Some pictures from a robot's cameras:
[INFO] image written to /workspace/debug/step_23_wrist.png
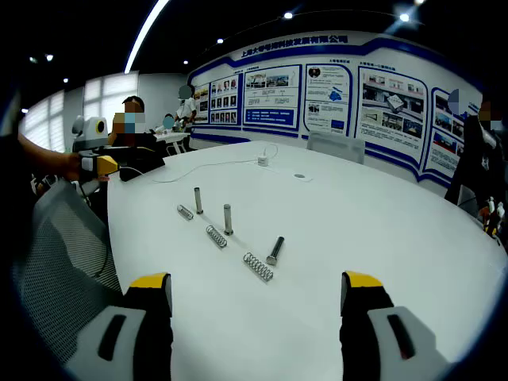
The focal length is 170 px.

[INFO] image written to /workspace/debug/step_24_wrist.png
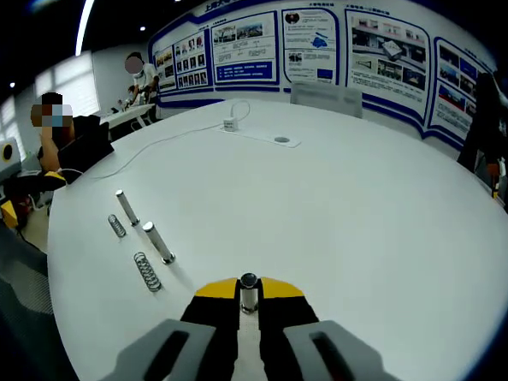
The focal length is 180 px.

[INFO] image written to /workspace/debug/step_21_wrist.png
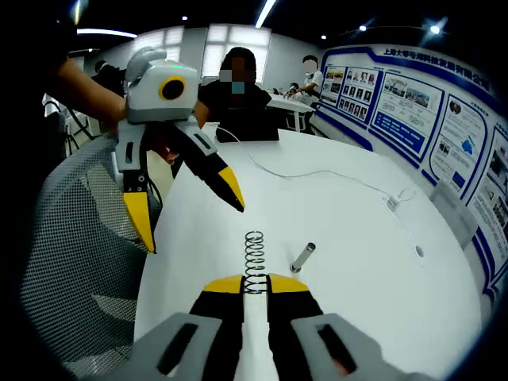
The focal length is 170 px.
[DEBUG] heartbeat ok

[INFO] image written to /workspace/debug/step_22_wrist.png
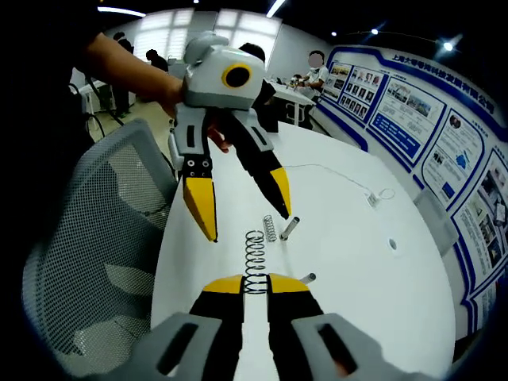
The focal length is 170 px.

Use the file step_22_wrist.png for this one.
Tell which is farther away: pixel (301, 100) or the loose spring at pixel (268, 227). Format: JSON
{"estimate": "pixel (301, 100)"}

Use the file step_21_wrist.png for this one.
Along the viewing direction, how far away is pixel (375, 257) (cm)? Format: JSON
{"estimate_cm": 25}

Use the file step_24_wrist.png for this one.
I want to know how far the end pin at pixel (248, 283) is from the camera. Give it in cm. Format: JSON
{"estimate_cm": 11}

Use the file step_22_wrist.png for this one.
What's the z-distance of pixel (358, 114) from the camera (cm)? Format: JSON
{"estimate_cm": 245}

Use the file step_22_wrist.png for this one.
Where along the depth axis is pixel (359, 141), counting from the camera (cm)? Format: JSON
{"estimate_cm": 251}

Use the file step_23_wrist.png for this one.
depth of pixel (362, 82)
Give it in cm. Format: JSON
{"estimate_cm": 140}

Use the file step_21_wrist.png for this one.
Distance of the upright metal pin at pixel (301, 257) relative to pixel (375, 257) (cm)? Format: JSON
{"estimate_cm": 19}

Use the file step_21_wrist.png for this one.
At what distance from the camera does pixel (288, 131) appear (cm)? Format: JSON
{"estimate_cm": 73}

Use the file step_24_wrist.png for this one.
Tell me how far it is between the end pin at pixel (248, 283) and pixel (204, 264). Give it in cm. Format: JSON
{"estimate_cm": 9}

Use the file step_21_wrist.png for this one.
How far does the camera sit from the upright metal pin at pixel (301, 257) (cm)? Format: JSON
{"estimate_cm": 20}

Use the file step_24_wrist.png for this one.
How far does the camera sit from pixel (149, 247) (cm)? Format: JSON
{"estimate_cm": 19}

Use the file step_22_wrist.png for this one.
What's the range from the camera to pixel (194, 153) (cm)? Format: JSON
{"estimate_cm": 13}

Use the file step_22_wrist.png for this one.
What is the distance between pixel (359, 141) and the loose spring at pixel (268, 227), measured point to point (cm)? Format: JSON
{"estimate_cm": 306}

